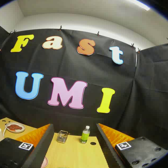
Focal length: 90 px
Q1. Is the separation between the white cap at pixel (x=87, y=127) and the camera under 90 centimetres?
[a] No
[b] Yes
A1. [b] Yes

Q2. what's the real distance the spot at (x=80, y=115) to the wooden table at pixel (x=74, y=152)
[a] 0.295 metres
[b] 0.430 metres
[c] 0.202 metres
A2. [b] 0.430 metres

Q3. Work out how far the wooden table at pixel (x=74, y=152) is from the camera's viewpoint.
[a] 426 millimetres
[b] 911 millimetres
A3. [a] 426 millimetres

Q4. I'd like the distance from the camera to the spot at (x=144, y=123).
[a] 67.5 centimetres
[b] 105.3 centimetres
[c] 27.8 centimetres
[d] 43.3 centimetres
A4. [a] 67.5 centimetres

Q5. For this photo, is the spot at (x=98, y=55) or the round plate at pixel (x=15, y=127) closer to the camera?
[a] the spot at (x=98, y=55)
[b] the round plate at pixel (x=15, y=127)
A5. [b] the round plate at pixel (x=15, y=127)

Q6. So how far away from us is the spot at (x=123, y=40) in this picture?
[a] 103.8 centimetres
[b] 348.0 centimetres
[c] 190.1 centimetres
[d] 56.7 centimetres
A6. [a] 103.8 centimetres

